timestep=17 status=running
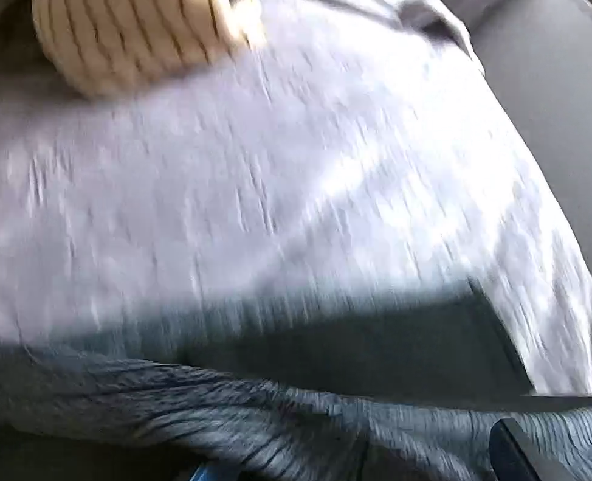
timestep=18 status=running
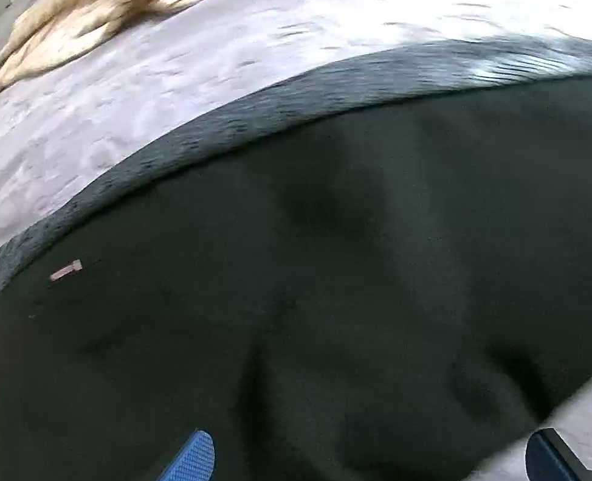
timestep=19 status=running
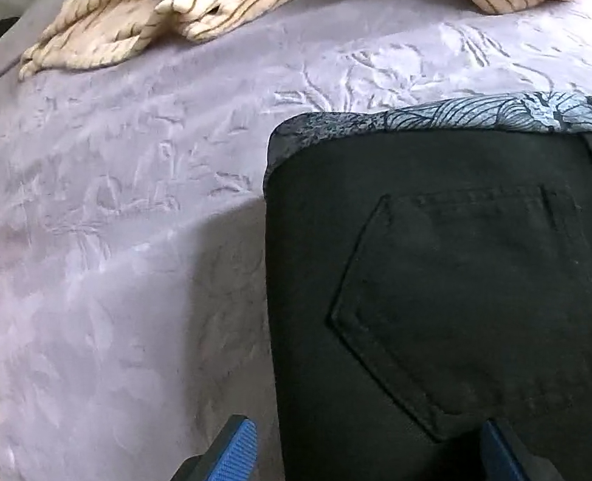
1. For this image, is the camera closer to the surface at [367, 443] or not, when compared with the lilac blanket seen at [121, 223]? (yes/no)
yes
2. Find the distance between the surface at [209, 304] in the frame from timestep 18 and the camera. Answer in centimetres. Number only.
16.2
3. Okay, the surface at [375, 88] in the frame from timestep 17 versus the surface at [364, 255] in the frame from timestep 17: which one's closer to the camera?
surface at [364, 255] in the frame from timestep 17
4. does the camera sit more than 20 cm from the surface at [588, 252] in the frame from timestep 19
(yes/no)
no
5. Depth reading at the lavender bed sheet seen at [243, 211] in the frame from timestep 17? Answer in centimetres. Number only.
26.5
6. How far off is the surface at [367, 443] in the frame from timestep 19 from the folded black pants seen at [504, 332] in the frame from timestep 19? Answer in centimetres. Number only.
6.3
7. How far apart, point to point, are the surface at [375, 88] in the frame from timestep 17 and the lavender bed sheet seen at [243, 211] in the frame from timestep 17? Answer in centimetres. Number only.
25.5
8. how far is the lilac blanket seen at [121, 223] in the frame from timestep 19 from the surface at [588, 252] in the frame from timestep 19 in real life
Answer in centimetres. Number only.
28.0
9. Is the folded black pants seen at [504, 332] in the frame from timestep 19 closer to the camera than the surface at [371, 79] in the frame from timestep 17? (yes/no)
yes
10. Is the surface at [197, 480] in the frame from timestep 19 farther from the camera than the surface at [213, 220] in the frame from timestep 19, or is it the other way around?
surface at [213, 220] in the frame from timestep 19
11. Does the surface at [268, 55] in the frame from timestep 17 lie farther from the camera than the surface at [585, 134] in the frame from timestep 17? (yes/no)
no
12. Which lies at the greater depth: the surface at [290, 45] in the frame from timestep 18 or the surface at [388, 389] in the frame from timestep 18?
surface at [290, 45] in the frame from timestep 18
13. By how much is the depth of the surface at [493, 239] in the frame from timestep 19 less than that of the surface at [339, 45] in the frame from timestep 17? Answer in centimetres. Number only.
31.4
